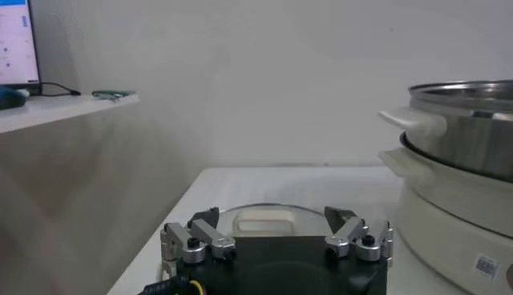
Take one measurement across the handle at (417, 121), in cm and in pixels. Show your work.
Real span ≈ 8.1 cm
Opposite edges: (378, 112), (446, 129)
Span in the image = √((446 − 378)² + (129 − 112)²) = 70 px
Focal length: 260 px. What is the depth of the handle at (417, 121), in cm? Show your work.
Depth = focal length × real span ÷ span in the image = 260 × 8.1 ÷ 70 = 30.1 cm
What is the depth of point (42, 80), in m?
0.698
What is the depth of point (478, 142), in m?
0.256
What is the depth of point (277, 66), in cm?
63.1
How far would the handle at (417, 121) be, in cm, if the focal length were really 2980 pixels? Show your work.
Depth = focal length × real span ÷ span in the image = 2980 × 8.1 ÷ 70 = 344.8 cm
